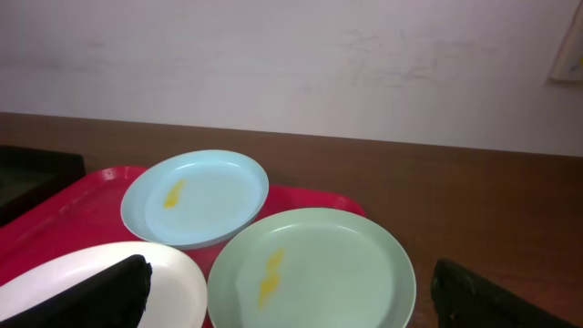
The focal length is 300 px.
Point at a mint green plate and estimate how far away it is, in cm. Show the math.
Pixel: (312, 271)
Edges: (212, 268), (412, 268)
Span in the image = 412 - 212 = 200 px
True span ~ 18.5 cm
Depth = focal length * true span / span in the image = 300 * 18.5 / 200 = 27.8 cm
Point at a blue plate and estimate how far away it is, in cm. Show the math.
Pixel: (193, 200)
Edges: (124, 223), (266, 176)
Span in the image = sqrt((266 - 124)**2 + (223 - 176)**2) = 150 px
True span ~ 18.4 cm
Depth = focal length * true span / span in the image = 300 * 18.4 / 150 = 36.8 cm
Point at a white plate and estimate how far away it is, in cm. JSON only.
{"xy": [177, 299], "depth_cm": 27.3}
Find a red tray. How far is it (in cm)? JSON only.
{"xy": [74, 222], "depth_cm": 37.5}
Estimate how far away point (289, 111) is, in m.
0.62
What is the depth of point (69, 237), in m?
0.35
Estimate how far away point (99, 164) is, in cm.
51.7
